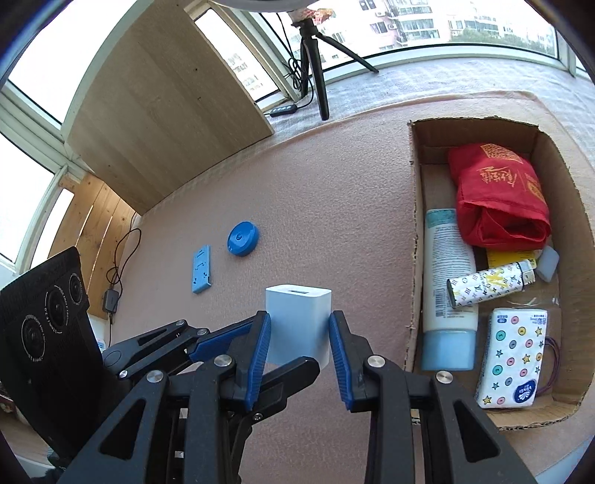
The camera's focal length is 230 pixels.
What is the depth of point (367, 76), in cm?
35.9
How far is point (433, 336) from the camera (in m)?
0.139
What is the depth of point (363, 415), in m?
0.167
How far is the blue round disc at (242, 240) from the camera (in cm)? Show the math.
True span ≈ 5.0 cm
Edge pixels: (234, 255), (252, 223)
Span in the image = √((252 - 234)² + (255 - 223)²) = 37 px
Distance from the camera = focal length × true span / span in the image = 230 × 5.0 / 37 = 31.1 cm
